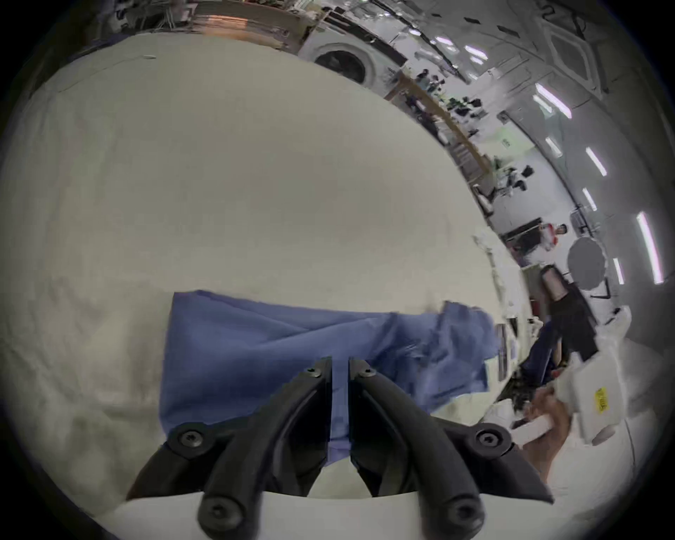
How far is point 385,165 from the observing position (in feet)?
1.165

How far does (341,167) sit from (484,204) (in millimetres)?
4014

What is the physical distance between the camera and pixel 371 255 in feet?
0.780

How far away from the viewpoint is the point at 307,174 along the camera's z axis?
228mm

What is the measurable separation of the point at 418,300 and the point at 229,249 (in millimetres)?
237

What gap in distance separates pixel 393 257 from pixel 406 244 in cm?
4.5

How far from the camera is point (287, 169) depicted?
0.214 meters

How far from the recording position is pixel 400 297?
242mm

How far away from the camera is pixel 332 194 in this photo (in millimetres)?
238

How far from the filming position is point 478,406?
11.02 inches

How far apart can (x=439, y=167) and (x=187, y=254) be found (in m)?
0.791

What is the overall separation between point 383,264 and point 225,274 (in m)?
0.178

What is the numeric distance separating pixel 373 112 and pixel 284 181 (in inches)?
19.71

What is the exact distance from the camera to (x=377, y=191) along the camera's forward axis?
29.9cm

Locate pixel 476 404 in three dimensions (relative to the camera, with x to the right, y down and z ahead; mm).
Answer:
(277, 269, 277)

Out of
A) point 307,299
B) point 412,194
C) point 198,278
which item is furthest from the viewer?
point 412,194

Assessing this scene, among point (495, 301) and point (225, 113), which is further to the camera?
point (495, 301)

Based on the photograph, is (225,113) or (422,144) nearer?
(225,113)

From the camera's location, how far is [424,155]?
0.563m

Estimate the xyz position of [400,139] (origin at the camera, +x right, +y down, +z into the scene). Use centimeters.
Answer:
(18.8, -39.1, 49.7)

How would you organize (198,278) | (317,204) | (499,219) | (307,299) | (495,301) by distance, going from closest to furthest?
(198,278) → (307,299) → (317,204) → (495,301) → (499,219)

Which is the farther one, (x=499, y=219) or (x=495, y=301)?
(x=499, y=219)

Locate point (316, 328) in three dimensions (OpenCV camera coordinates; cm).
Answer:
(-1.9, 5.2, 17.1)
